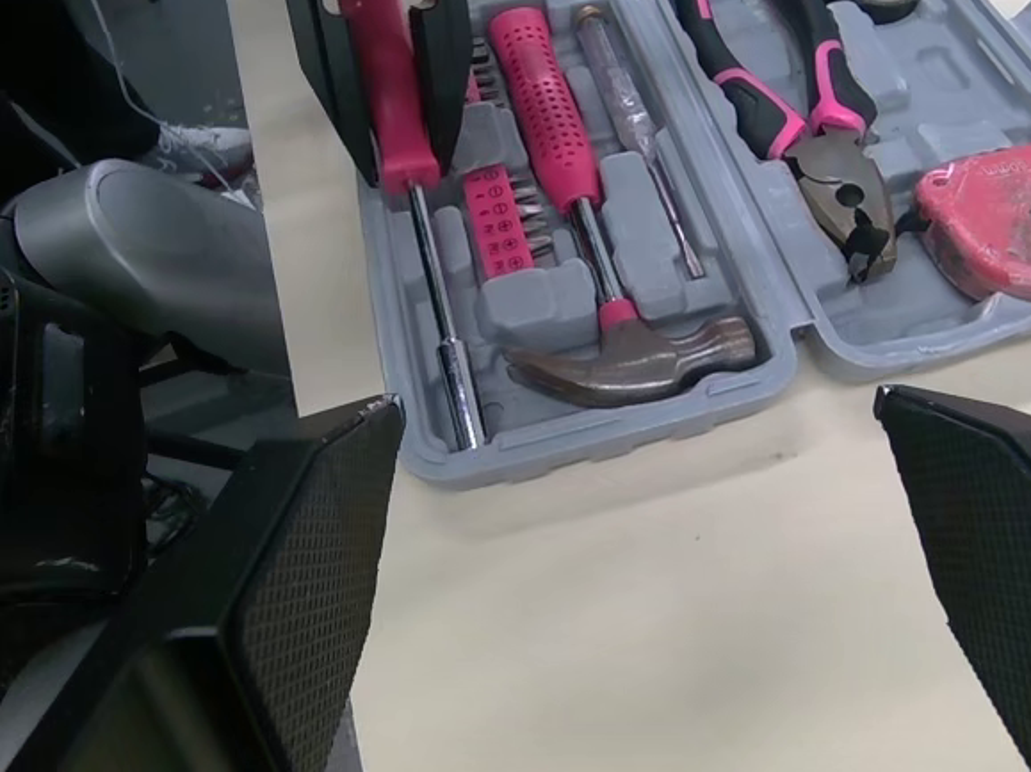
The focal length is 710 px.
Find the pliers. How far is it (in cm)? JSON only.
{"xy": [844, 193], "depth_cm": 23.9}
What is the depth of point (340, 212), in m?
0.27
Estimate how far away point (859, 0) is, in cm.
28.0
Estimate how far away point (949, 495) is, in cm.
8.5
